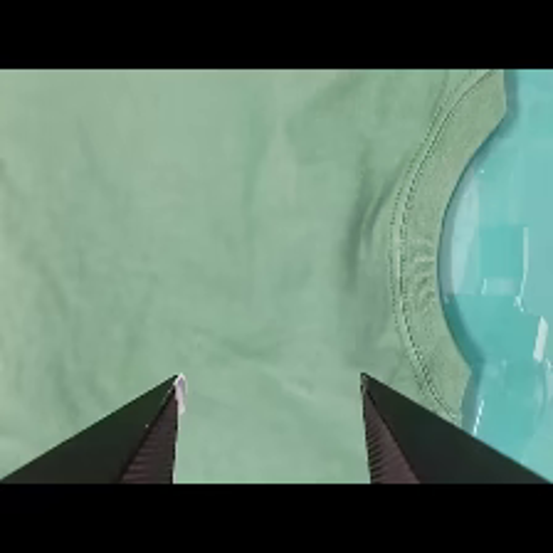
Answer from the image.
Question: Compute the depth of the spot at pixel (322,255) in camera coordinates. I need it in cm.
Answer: 30.7

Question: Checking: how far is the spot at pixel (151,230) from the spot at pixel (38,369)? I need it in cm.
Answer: 12.9

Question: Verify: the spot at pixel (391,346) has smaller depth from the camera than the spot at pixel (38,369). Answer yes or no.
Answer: yes

